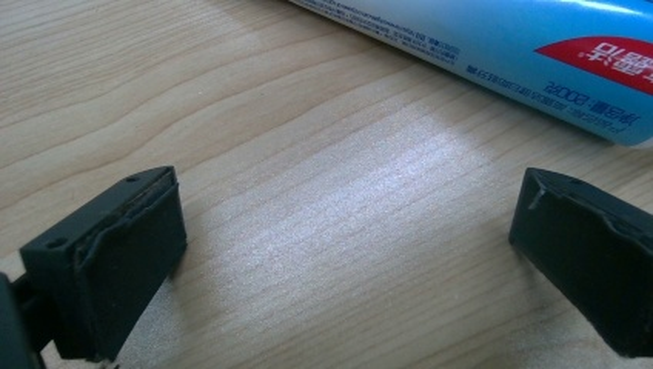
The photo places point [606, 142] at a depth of 11.3 centimetres.
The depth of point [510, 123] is 11.5 centimetres.
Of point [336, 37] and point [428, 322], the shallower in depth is point [428, 322].
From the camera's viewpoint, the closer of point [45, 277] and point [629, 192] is point [45, 277].
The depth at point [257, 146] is 10.9 centimetres.
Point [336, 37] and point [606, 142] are 10.2 centimetres apart.
